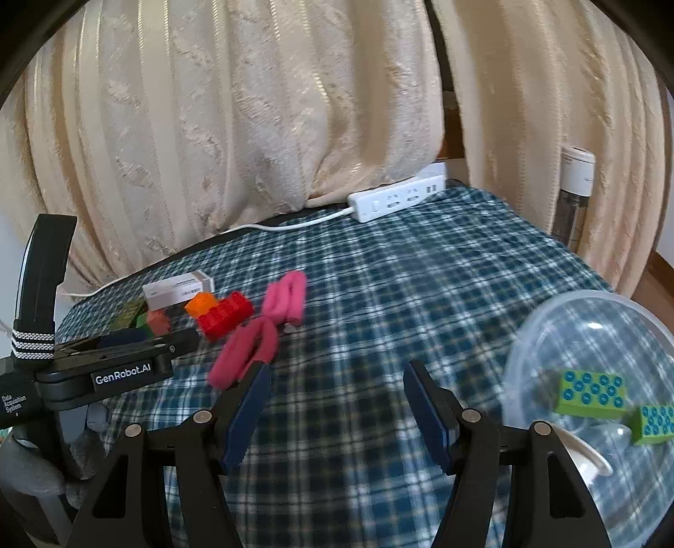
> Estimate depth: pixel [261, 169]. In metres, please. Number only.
0.381
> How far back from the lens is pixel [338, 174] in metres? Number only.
0.442
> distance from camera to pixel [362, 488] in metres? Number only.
0.127
